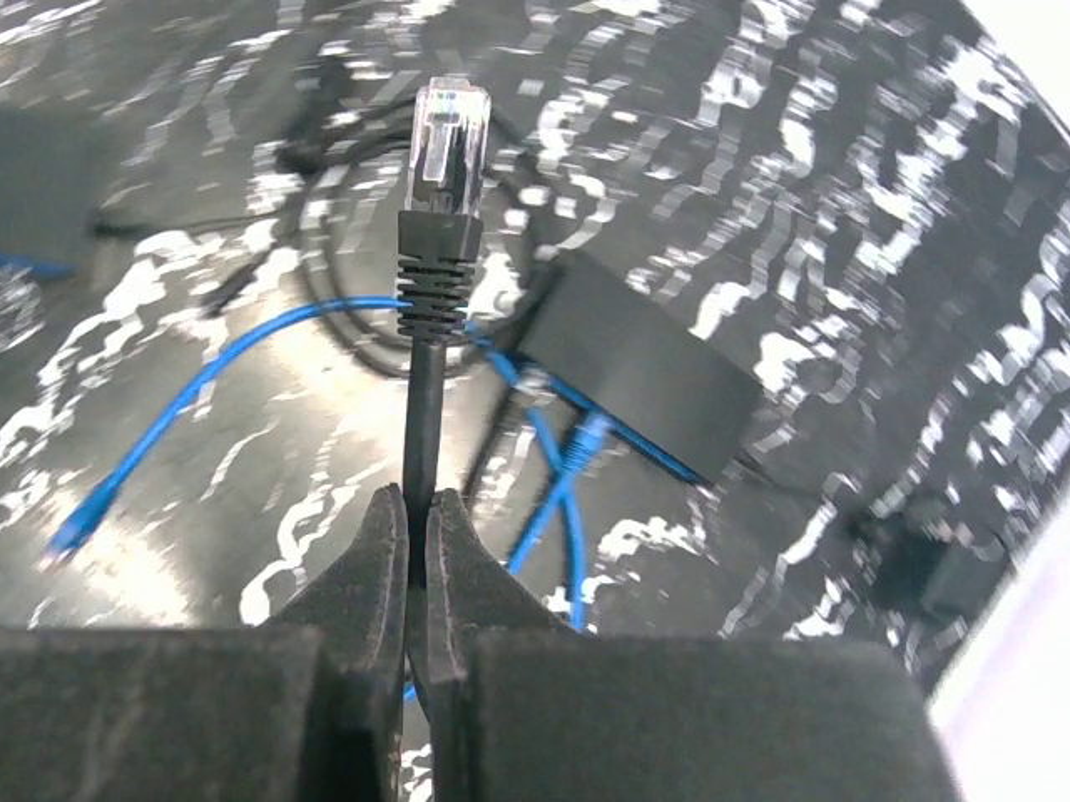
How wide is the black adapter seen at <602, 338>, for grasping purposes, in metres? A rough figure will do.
0.07
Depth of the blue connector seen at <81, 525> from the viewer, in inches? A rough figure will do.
13
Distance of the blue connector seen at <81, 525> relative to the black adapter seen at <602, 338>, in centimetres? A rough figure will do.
28
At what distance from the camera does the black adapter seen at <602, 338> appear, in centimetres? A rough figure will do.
40
